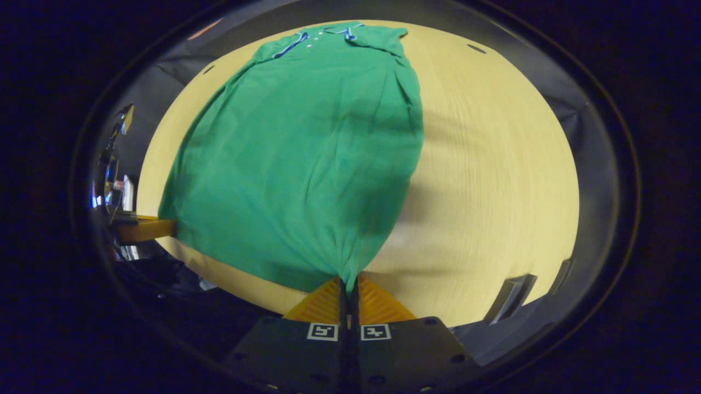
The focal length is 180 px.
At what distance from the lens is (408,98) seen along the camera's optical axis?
14.7 cm

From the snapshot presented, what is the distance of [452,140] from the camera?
0.140 metres

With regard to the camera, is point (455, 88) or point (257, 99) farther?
point (257, 99)

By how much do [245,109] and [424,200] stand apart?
24.6cm

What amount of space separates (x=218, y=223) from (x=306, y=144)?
14.0 centimetres

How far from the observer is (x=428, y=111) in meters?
0.147

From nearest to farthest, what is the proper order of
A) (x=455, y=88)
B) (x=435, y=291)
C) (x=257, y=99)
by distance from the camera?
1. (x=435, y=291)
2. (x=455, y=88)
3. (x=257, y=99)

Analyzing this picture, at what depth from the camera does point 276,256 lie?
14.5cm

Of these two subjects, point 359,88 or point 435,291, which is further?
point 359,88

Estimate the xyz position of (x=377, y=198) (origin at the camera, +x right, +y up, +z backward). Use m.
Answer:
(0.021, 0.003, -0.138)

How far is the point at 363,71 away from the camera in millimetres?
158

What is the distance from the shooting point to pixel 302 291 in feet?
0.469

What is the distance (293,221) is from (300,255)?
34mm

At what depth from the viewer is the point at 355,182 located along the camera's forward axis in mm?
141

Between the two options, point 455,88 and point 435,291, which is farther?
point 455,88

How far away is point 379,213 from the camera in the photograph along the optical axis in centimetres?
13.7

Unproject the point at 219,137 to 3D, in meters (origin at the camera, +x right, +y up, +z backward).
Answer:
(-0.173, 0.095, -0.167)

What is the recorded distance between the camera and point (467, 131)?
0.457 feet

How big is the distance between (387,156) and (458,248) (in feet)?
0.363

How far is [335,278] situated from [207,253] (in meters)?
0.171

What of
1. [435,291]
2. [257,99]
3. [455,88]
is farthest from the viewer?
[257,99]

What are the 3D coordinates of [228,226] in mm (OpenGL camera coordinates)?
(-131, -31, -153)

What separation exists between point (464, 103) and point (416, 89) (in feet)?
0.208
